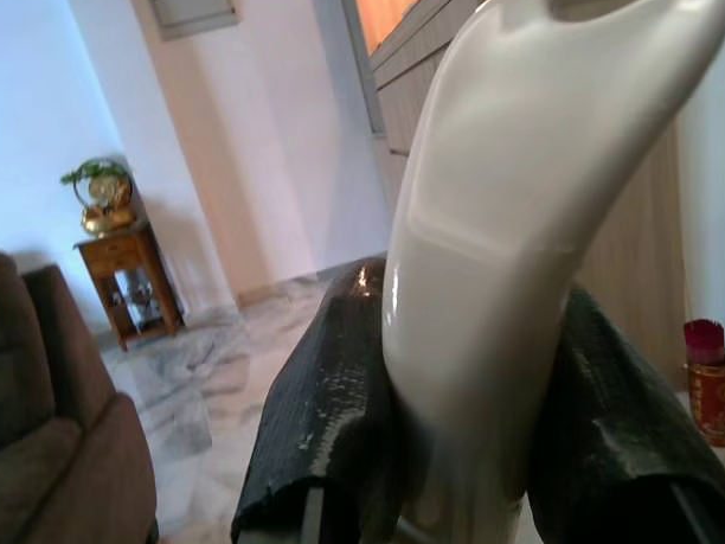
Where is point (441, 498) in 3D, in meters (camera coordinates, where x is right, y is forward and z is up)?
(0.011, 0.067, -0.031)

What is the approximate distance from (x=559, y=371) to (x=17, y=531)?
1.104m

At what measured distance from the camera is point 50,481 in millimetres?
921

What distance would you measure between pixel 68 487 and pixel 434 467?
1.126 metres

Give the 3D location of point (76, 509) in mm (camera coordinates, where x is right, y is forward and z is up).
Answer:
(-561, 954, -464)

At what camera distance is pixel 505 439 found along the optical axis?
0.204 feet

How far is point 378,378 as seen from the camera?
0.064m

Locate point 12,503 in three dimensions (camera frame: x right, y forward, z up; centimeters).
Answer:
(-62.3, 87.0, -41.1)

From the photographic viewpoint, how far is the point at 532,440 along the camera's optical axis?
6.4cm

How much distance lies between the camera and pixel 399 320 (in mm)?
62

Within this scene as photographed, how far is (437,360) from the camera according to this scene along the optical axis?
60 mm

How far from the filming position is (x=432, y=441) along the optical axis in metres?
0.065

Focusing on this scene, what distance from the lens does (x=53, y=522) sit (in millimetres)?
906

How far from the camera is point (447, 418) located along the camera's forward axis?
0.062 meters
